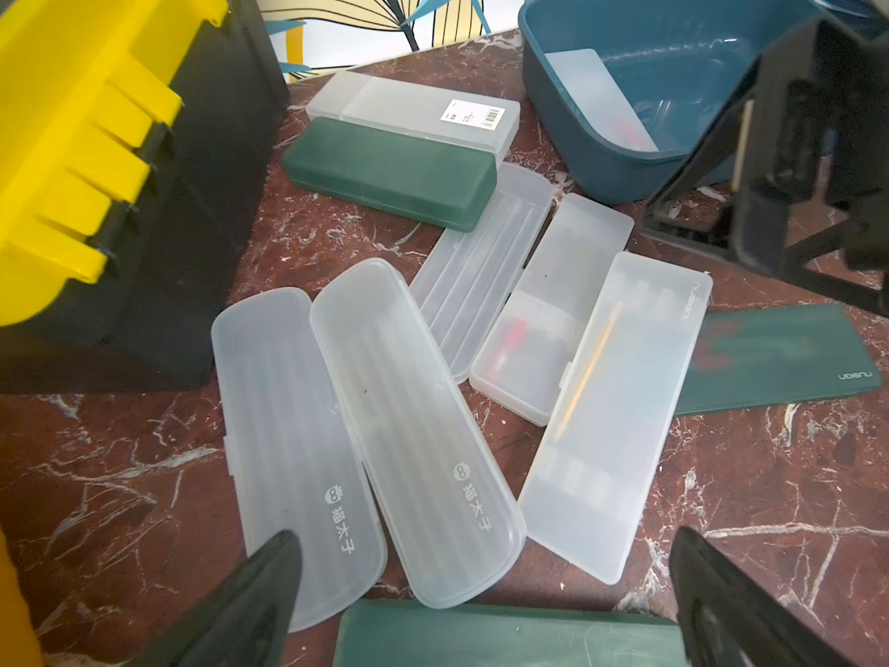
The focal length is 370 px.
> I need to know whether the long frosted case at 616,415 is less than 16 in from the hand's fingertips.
yes
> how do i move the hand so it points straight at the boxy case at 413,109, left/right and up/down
The move is 2.7 in to the left and 4.1 in up.
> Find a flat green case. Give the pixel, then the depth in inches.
777,357, 11.4 in
